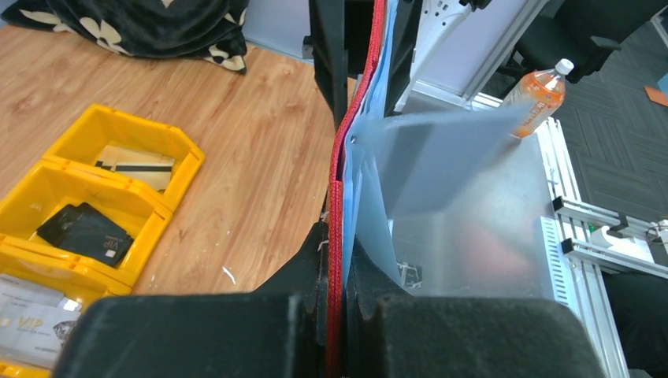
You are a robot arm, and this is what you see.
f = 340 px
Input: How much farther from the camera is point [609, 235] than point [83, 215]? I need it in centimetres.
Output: 24.8
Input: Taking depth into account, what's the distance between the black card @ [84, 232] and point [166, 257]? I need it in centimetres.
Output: 11.9
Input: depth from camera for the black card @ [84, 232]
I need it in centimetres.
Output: 49.0
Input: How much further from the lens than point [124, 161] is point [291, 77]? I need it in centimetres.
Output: 22.1
